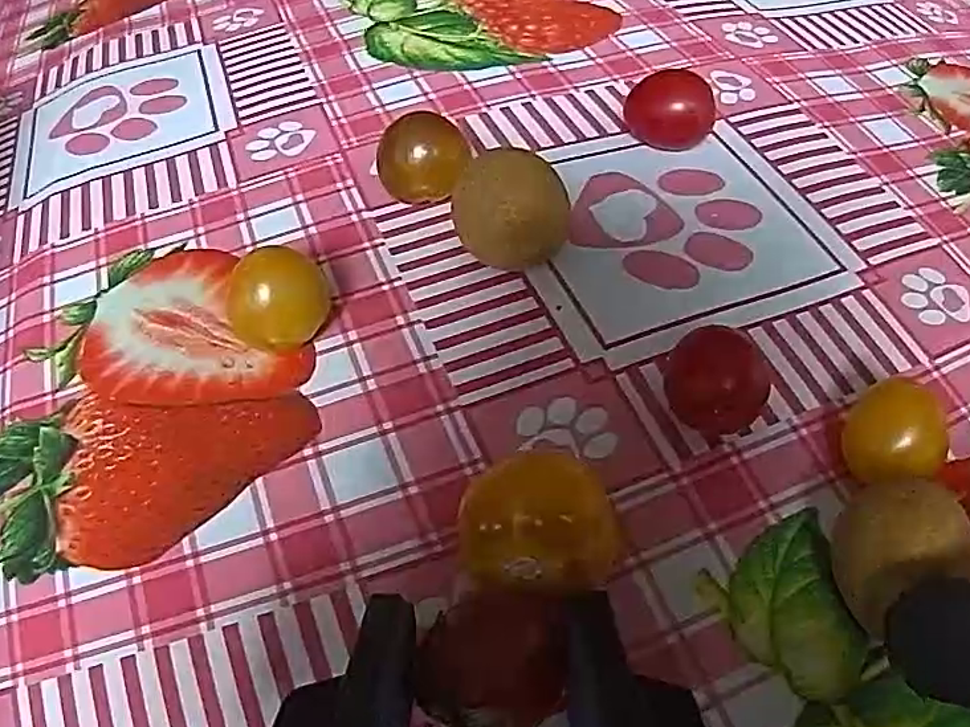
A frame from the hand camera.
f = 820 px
width of the dark red tomato at pixel <718, 383>?
Answer: 1.9 cm
What's the spatial distance between the dark red tomato at pixel <718, 383> and the yellow-orange tomato at pixel <534, 515>?
Answer: 4.4 cm
Give me the depth of the dark red tomato at pixel <718, 383>.
Answer: 14.0 cm
Would the yellow-orange tomato at pixel <534, 515> make it through a 6 cm-wide passage? Write 1 for yes and 0 for no.
Answer: 1
How much distance separates the camera from the yellow-orange tomato at pixel <534, 515>?
Answer: 12.1 cm
